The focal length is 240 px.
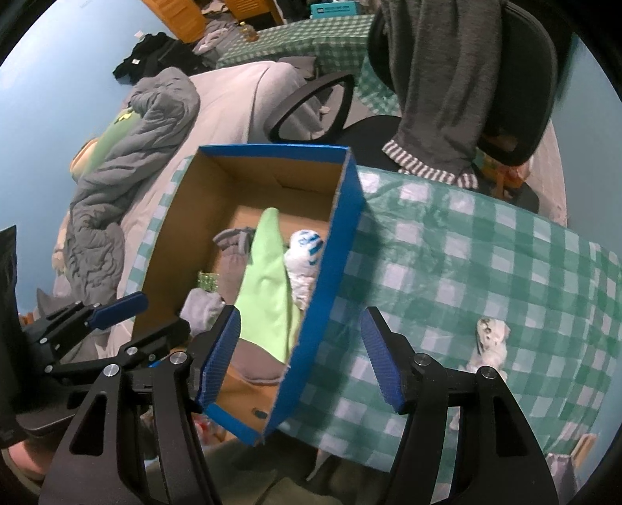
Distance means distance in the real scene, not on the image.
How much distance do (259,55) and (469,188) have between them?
153.1 centimetres

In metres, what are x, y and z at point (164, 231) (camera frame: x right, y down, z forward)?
(-0.201, -0.029, 0.291)

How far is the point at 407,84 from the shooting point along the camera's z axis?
1.482 ft

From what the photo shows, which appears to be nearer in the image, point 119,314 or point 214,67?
point 119,314

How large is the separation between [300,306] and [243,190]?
0.22 metres

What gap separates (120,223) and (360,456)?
1350 millimetres

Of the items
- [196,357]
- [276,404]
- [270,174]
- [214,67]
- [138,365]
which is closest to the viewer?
[196,357]

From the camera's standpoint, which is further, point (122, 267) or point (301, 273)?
point (122, 267)

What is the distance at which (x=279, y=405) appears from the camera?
19.4 centimetres

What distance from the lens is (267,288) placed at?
0.936 ft

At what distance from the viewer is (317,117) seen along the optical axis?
1.19 m

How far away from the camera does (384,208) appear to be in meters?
0.31

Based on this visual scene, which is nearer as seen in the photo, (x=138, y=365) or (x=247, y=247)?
(x=138, y=365)

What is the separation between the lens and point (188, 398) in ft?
0.20

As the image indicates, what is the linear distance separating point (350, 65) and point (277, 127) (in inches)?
41.57

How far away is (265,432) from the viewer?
181mm

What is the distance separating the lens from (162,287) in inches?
11.86

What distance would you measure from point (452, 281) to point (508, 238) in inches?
4.18

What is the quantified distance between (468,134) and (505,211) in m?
0.27

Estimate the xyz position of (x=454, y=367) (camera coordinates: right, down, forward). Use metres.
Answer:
(0.175, 0.138, 0.232)

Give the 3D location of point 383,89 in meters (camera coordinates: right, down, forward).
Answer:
(0.441, -0.961, 1.156)

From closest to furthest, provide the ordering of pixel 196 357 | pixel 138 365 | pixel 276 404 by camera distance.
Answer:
1. pixel 196 357
2. pixel 138 365
3. pixel 276 404

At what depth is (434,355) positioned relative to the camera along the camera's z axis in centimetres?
24.4
